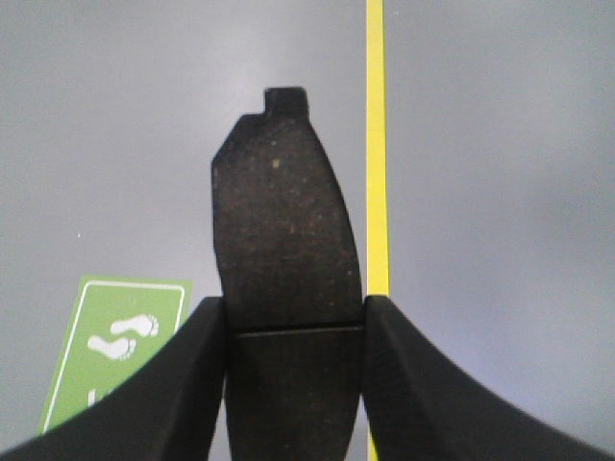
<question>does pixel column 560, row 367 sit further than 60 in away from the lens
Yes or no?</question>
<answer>No</answer>
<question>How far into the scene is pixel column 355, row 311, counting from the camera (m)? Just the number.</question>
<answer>0.115</answer>
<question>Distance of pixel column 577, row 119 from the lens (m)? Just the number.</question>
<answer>1.384</answer>
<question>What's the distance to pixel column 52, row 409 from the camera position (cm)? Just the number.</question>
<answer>97.1</answer>
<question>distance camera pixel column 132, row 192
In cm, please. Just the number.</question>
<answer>121.0</answer>
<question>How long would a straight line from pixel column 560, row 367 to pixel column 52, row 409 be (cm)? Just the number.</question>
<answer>110.7</answer>
